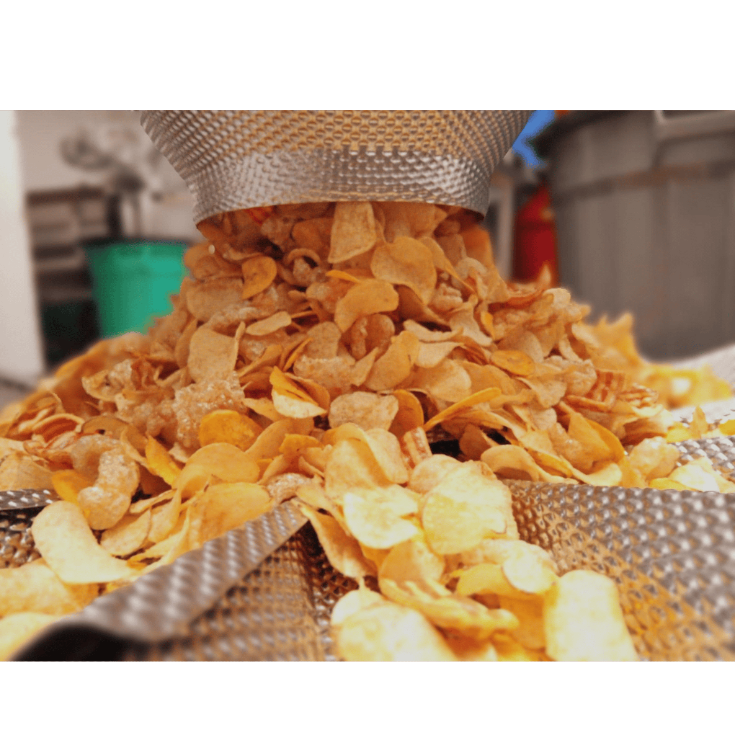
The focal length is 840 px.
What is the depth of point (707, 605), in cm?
114.5
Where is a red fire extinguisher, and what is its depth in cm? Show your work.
Location: (535, 238)
Endpoints: (532, 281), (542, 182)
Apparent span = sqrt((542 - 532)^2 + (281 - 182)^2) = 100 px
True span: about 34.4 cm
Distance from the camera = focal length * true span / apparent span = 840 * 34.4 / 100 = 289.0 cm
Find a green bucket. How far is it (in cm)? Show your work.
Location: (134, 283)
Endpoints: (98, 319), (175, 242)
Apparent span = sqrt((175 - 98)^2 + (319 - 242)^2) = 109 px
True span: about 29.7 cm
Distance from the camera = focal length * true span / apparent span = 840 * 29.7 / 109 = 228.9 cm
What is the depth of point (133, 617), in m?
1.050
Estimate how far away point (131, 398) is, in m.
1.630
